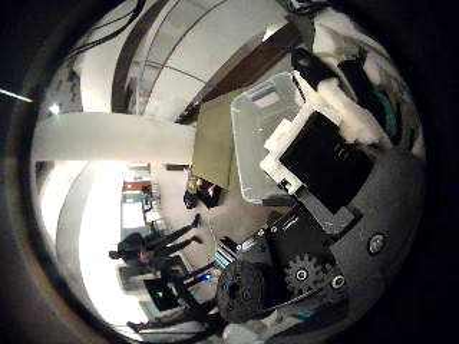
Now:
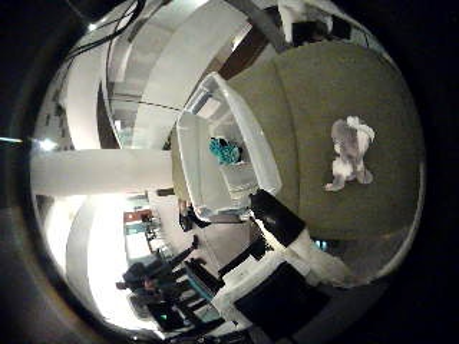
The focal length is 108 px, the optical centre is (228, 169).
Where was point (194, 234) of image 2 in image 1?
[197, 212]
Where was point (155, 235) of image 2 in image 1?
[152, 207]
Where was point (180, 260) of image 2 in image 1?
[178, 235]
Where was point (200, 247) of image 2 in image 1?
[199, 225]
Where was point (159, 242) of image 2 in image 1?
[155, 215]
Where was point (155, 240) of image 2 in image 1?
[151, 212]
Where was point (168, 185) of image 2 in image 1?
[185, 161]
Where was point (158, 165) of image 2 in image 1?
[179, 139]
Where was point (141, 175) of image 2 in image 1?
[160, 146]
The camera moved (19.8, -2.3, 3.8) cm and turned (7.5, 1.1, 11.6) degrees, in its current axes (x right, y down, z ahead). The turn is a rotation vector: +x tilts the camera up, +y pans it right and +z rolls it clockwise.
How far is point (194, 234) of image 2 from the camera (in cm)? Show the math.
Match in image 1: (197, 212)
Lens distortion: too large to triangulate
Depth by eye: about 183.7 cm
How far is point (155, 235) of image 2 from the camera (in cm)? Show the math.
Match in image 1: (152, 207)
Lens distortion: too large to triangulate
Depth by eye: about 430.3 cm
